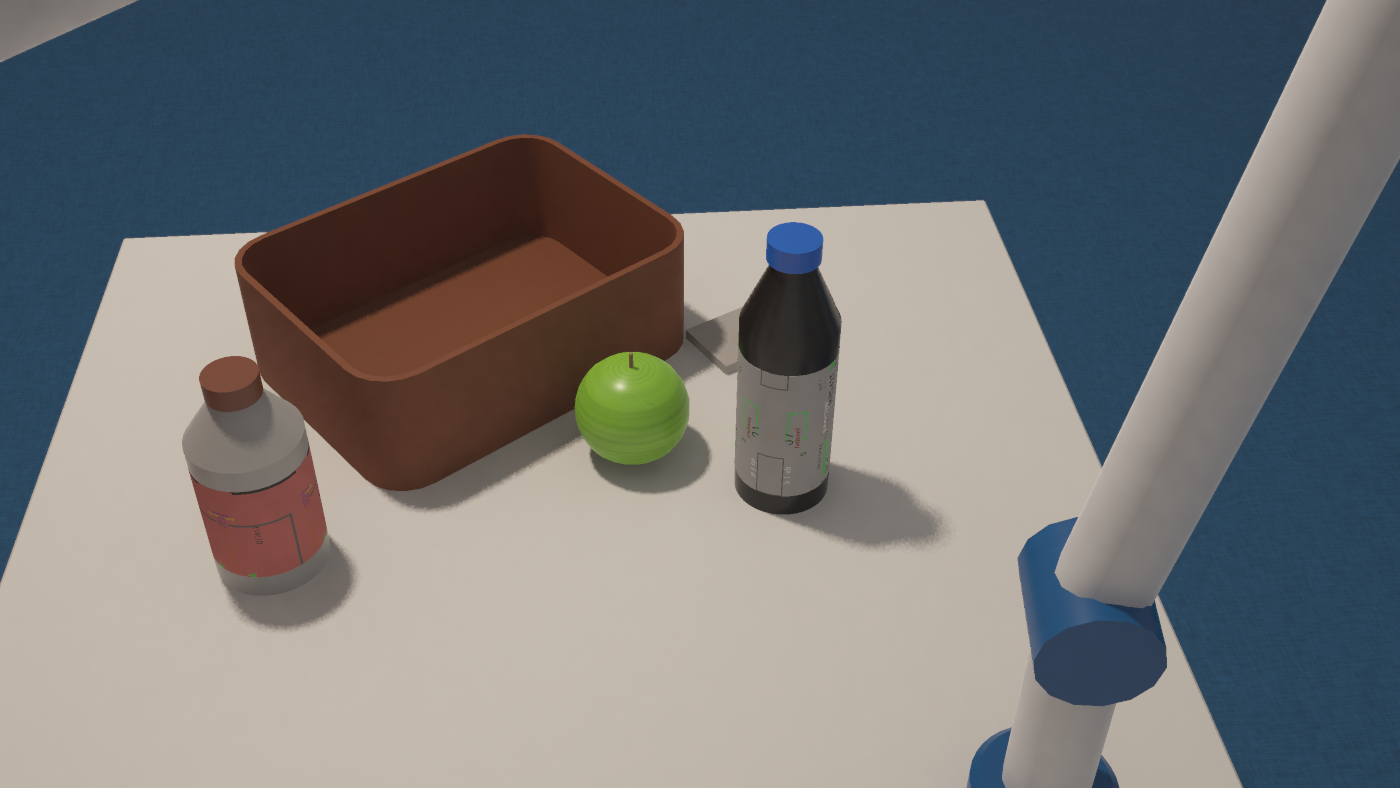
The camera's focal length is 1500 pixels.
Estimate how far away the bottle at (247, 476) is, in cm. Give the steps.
Real size ≈ 6.1 cm
Edges: (195, 491), (311, 459)
Size in pixels = √((311 − 195)² + (491 − 459)²) = 120 px
Depth = focal length × real size / size in pixels = 1500 × 6.1 / 120 = 76.2 cm
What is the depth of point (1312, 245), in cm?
48.3
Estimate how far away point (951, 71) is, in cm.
295.4
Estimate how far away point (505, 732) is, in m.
0.76
